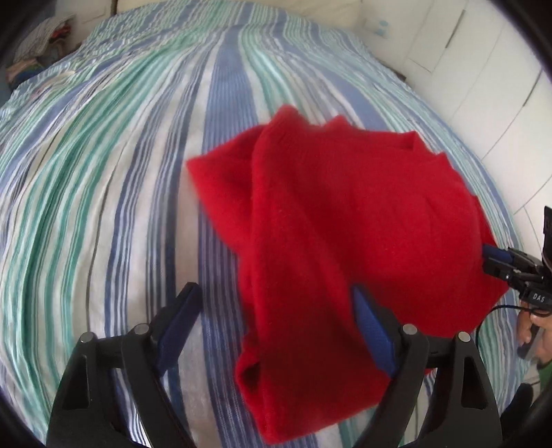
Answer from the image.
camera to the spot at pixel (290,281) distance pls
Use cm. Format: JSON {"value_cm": 9.9}
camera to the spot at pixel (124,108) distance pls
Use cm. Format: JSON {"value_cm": 17.4}
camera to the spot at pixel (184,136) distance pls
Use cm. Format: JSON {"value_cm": 16.1}
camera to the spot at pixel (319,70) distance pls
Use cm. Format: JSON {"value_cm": 34.1}
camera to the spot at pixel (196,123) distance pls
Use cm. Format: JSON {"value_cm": 17.4}
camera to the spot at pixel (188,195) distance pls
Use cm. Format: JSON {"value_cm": 13.3}
